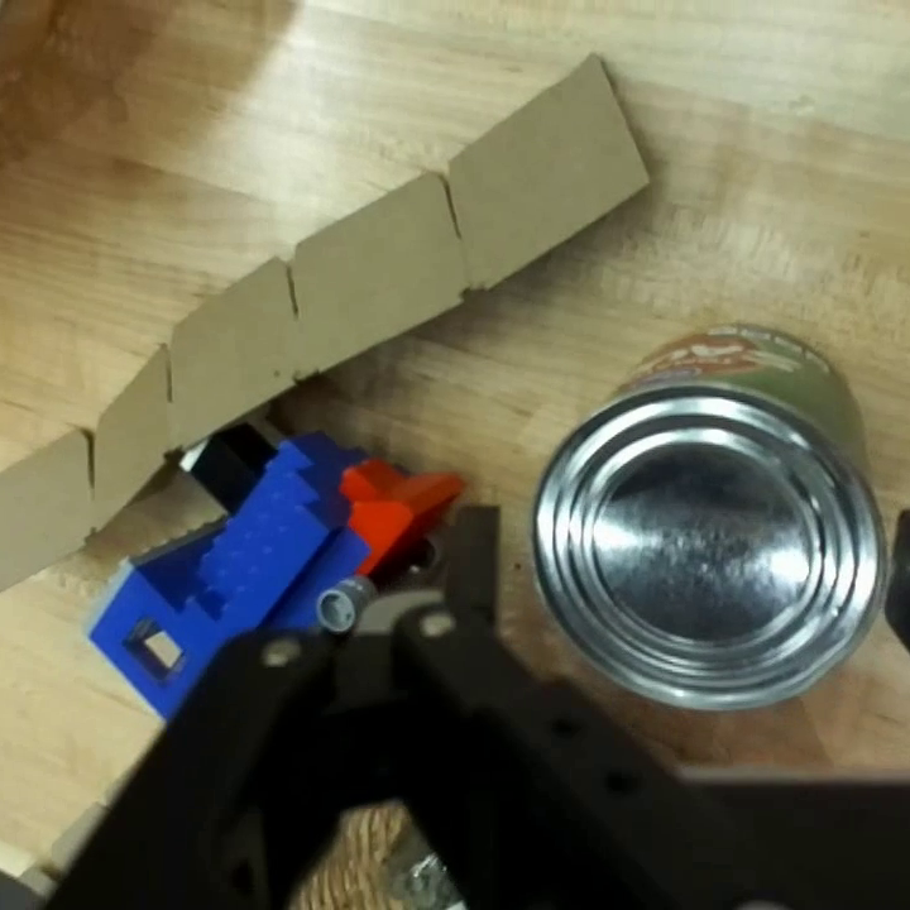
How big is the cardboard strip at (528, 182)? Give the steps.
Physical span ~ 4.9 cm
Edges: (459, 230), (623, 117)
Apparent span = sqrt((623 - 459)**2 + (230 - 117)**2) = 199 px
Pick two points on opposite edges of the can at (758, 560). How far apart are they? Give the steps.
Physical span ~ 6.4 cm
Edges: (603, 406), (850, 652)
Apparent span = sqrt((850 - 603)**2 + (652 - 406)**2) = 349 px
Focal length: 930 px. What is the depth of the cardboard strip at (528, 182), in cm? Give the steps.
Depth = focal length * physical span / apparent span = 930 * 4.9 / 199 = 22.9 cm
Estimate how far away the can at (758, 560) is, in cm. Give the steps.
Depth = focal length * physical span / apparent span = 930 * 6.4 / 349 = 17.1 cm
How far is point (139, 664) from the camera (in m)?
0.268
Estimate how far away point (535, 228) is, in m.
0.222
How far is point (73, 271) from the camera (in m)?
0.296
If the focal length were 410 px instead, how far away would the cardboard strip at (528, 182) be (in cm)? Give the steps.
Depth = focal length * physical span / apparent span = 410 * 4.9 / 199 = 10.1 cm
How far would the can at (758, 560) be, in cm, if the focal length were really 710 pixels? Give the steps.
Depth = focal length * physical span / apparent span = 710 * 6.4 / 349 = 13.0 cm
